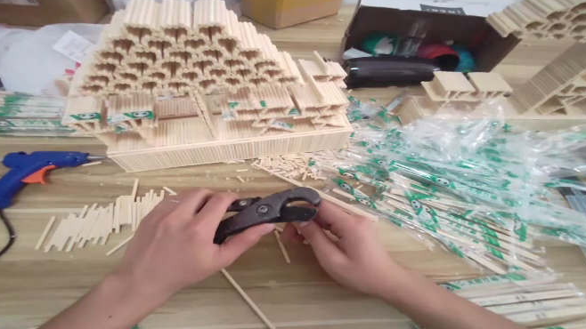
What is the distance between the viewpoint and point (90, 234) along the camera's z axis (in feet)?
1.085

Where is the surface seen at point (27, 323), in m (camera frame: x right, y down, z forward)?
(-0.267, 0.213, 0.270)

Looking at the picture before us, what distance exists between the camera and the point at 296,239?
0.315m

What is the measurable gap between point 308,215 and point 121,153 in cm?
26.3

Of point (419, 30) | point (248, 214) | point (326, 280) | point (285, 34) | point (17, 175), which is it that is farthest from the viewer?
point (285, 34)

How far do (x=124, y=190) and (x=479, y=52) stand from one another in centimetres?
75.9

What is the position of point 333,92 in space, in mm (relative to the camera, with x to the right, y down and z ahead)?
(48, -117, 350)

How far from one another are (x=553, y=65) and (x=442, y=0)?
0.854ft

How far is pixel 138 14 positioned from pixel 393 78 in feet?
1.811

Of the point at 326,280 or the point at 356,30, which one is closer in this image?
the point at 326,280

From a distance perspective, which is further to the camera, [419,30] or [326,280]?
[419,30]

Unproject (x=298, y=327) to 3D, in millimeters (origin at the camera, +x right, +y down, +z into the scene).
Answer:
(4, 218, 287)

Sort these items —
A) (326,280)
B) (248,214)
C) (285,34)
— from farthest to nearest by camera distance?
(285,34) > (326,280) > (248,214)

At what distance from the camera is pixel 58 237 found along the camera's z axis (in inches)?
12.84

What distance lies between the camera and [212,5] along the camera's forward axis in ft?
0.726

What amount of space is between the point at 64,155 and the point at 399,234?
47.9 centimetres

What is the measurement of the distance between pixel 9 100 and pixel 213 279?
19.41 inches

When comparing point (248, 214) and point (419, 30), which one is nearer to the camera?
point (248, 214)

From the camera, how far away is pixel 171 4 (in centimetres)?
21.9

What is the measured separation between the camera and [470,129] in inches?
15.33

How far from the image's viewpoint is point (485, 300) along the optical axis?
0.326 metres

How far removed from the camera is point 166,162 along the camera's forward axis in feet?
1.288

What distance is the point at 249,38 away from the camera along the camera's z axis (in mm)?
242
